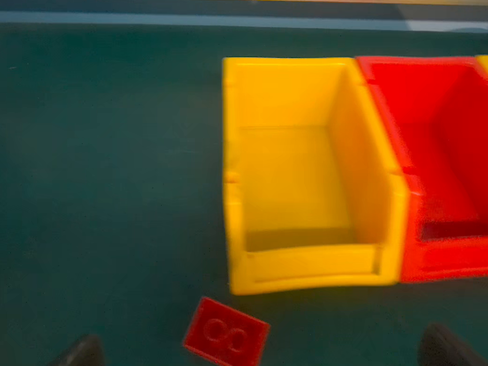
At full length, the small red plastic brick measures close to 0.051 m.
